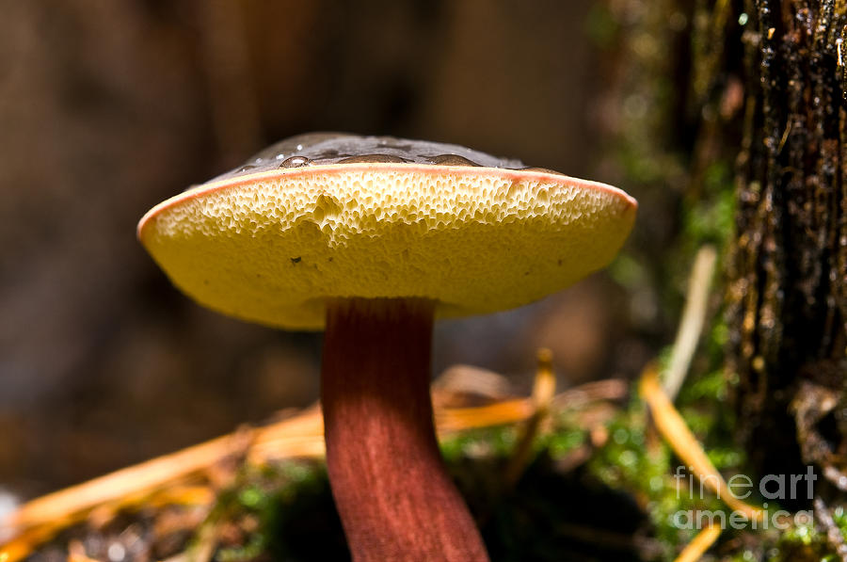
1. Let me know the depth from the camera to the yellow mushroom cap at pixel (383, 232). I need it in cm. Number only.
7.2
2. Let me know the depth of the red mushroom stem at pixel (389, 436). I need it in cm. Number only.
8.8
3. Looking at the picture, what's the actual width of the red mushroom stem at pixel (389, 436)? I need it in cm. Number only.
1.3
